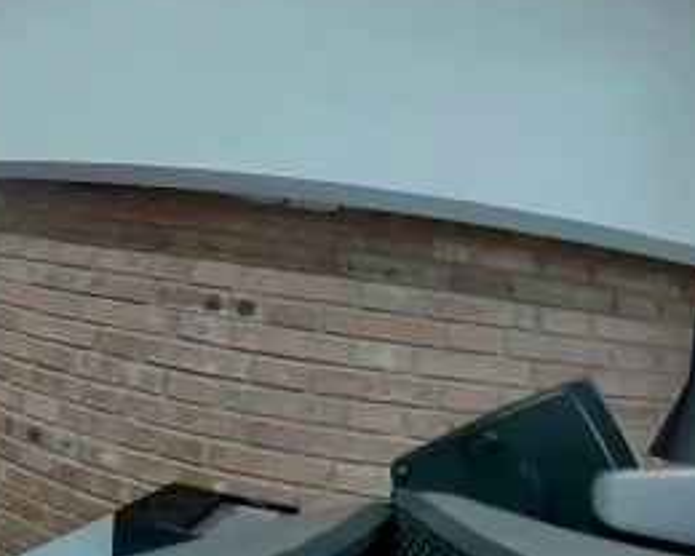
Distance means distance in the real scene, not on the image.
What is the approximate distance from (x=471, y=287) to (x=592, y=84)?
1.722 feet

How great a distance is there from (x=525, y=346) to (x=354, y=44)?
70.9 centimetres

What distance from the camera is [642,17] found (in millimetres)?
793

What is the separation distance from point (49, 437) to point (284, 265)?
0.640 m

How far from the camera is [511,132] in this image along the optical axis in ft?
2.312

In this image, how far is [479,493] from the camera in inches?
7.16

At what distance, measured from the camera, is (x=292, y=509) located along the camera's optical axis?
668 millimetres

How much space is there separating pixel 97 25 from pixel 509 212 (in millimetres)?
1073

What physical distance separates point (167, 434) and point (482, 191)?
0.751 m

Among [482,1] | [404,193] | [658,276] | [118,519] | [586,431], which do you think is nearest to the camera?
[586,431]

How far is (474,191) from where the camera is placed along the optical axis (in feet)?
2.218

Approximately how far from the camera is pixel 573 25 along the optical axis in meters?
0.781

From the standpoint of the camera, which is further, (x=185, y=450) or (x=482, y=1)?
(x=482, y=1)

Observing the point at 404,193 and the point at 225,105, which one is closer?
the point at 404,193

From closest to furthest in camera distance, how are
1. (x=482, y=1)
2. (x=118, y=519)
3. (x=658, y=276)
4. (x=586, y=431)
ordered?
1. (x=586, y=431)
2. (x=118, y=519)
3. (x=658, y=276)
4. (x=482, y=1)

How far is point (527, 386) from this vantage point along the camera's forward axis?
2.325 feet

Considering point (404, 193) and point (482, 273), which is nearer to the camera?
point (404, 193)

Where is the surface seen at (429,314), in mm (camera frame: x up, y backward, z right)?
(-69, -760, 157)

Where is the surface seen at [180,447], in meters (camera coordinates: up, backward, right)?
(-0.325, -0.721, -0.329)

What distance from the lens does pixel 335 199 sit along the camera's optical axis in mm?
752

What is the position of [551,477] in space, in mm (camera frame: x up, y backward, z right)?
(-94, -161, 95)

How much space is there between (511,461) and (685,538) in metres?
0.087

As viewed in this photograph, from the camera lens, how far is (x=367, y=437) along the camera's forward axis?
2.318 ft
